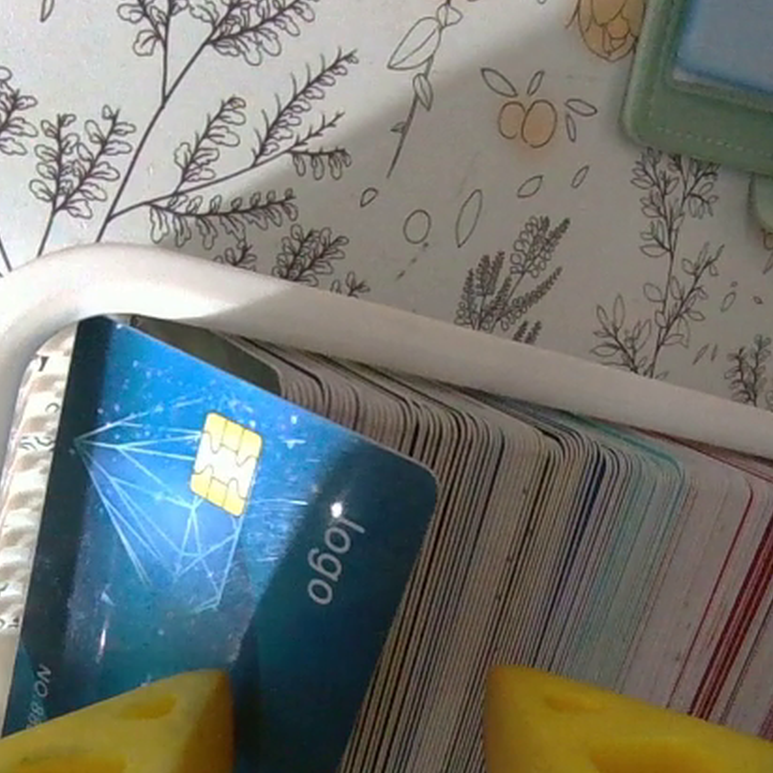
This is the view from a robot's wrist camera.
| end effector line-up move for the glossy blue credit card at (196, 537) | Left: 0.8 inches and up: 0.9 inches |
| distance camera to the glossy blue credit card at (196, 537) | 3.4 inches |
